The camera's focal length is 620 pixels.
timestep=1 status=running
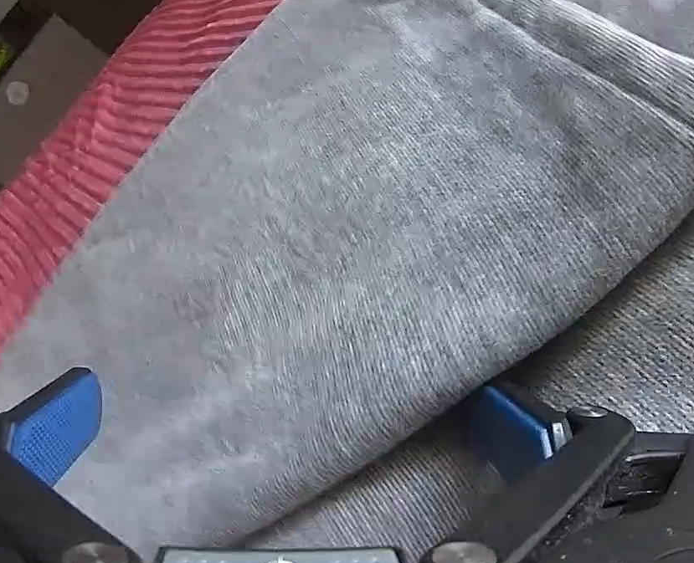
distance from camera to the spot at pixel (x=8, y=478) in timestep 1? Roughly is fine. 71 millimeters
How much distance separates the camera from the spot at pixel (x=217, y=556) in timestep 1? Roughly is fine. 61 millimeters
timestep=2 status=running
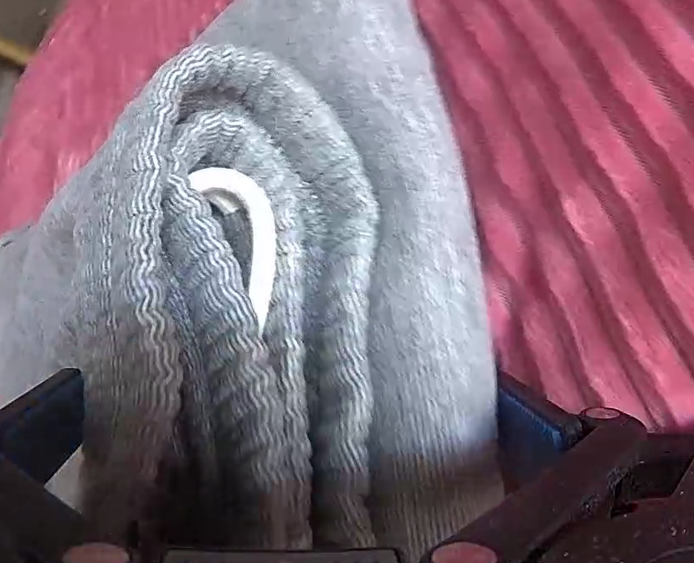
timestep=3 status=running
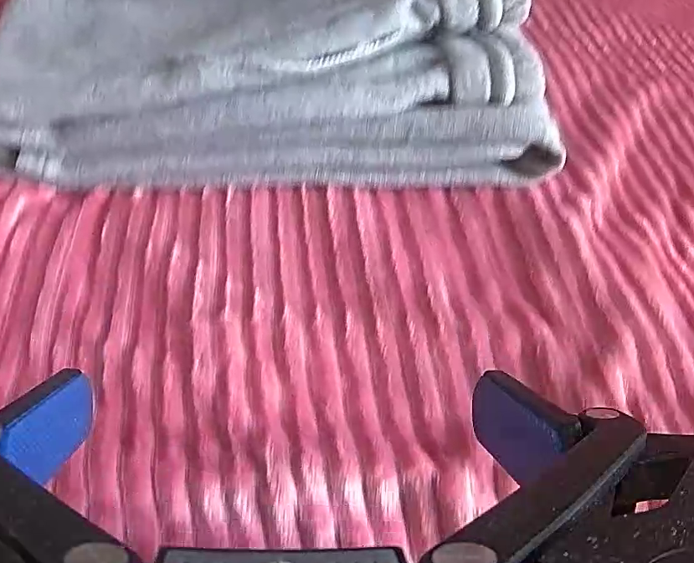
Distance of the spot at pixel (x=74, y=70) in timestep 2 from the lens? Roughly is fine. 467 millimeters
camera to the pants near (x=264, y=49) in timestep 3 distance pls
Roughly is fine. 316 millimeters
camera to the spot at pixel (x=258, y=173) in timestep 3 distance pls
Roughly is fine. 328 millimeters
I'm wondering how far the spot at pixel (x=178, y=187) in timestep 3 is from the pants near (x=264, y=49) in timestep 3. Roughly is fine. 89 millimeters
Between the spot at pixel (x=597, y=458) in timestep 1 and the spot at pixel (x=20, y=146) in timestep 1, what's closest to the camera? The spot at pixel (x=597, y=458) in timestep 1
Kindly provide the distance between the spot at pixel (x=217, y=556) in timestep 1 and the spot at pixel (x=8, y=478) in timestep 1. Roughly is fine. 32 millimeters
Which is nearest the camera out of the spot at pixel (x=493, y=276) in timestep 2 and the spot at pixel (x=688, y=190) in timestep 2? The spot at pixel (x=688, y=190) in timestep 2
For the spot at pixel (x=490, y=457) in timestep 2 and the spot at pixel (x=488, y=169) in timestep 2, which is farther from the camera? The spot at pixel (x=488, y=169) in timestep 2
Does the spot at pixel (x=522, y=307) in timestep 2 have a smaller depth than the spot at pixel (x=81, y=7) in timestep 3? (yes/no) Yes
